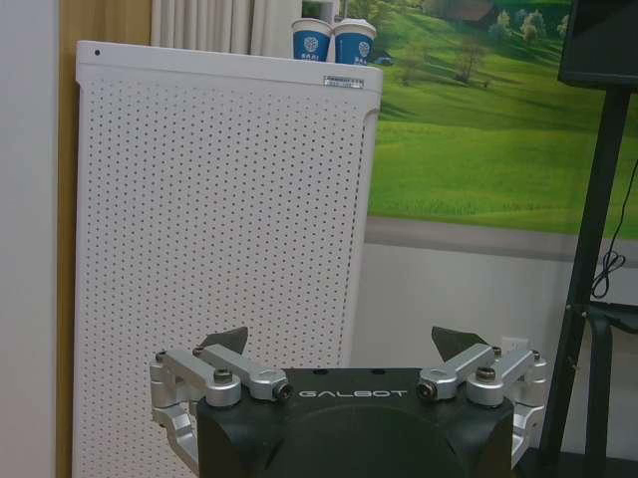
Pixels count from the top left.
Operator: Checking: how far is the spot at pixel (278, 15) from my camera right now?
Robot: approx. 39.6 inches
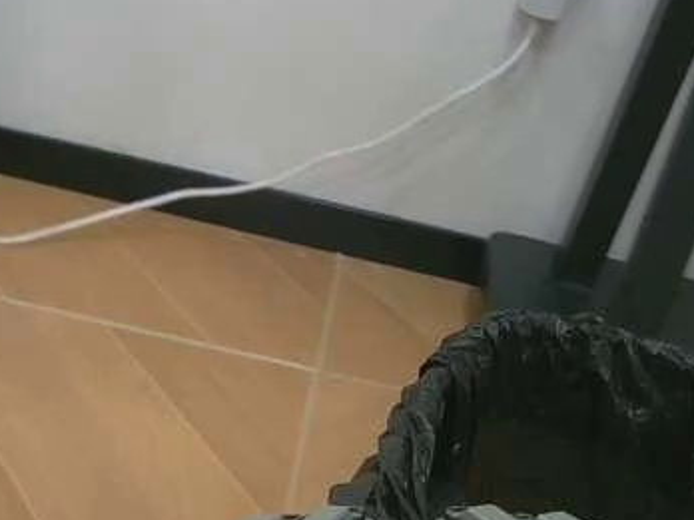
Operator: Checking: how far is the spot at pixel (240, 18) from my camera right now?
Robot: approx. 32.5 inches
